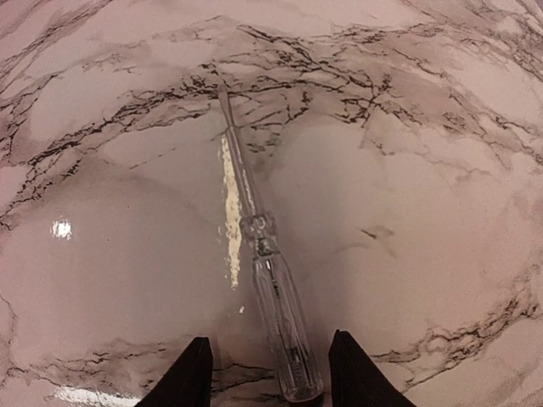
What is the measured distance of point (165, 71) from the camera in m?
0.12

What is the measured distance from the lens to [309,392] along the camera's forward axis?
94 millimetres

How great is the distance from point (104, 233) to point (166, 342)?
0.05 metres

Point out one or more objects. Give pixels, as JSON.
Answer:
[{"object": "clear-handled screwdriver", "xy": [280, 326]}]

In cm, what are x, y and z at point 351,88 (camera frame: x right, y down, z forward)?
(3.9, -5.1, 12.1)

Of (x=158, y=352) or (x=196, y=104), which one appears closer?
(x=158, y=352)

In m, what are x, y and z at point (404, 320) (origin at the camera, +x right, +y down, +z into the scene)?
(0.055, 0.047, 0.100)

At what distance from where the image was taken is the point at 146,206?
0.357 ft

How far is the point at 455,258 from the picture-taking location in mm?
106

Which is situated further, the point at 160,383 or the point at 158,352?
the point at 158,352

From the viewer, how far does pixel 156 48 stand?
125 millimetres

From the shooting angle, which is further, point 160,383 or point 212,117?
point 212,117

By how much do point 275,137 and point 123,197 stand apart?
0.07m

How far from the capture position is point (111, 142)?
4.52 inches

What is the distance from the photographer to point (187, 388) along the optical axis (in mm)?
64

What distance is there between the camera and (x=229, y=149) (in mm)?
114

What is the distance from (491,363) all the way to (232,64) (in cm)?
18.7

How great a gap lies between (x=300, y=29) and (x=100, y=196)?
0.400 ft
